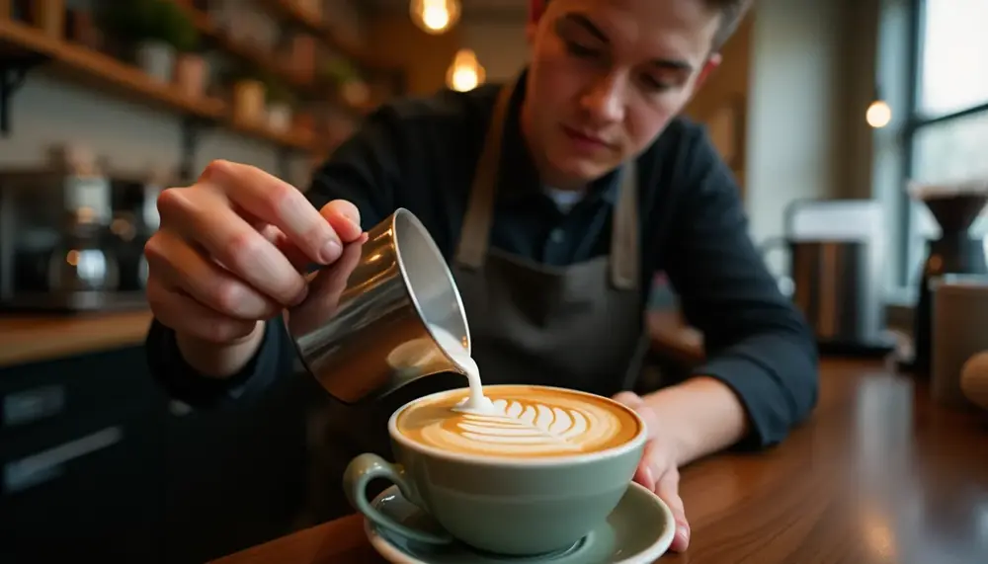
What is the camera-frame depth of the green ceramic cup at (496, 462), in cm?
45.1
